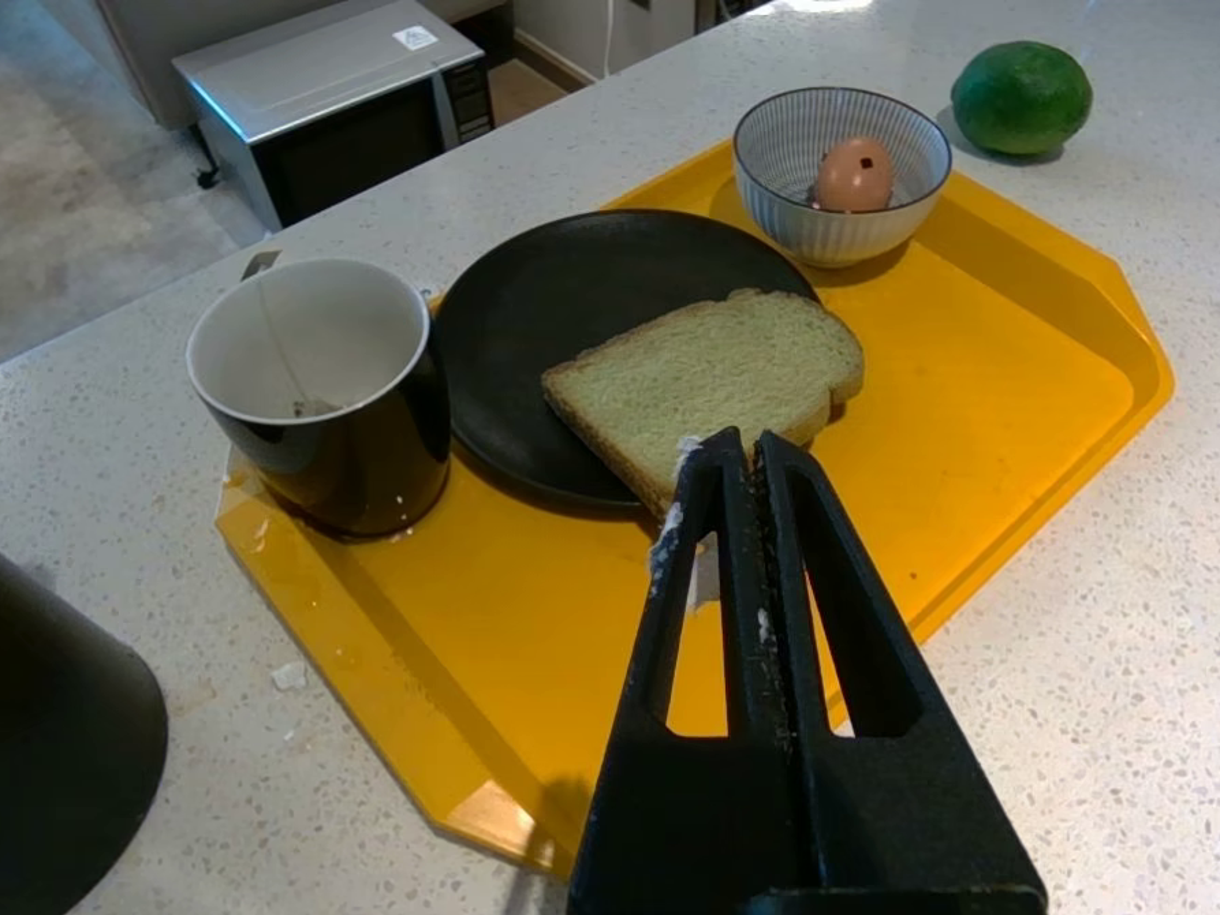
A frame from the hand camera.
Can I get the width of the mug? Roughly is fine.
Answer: roughly 11 cm
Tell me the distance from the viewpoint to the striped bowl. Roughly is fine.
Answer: I'd say 51 cm.
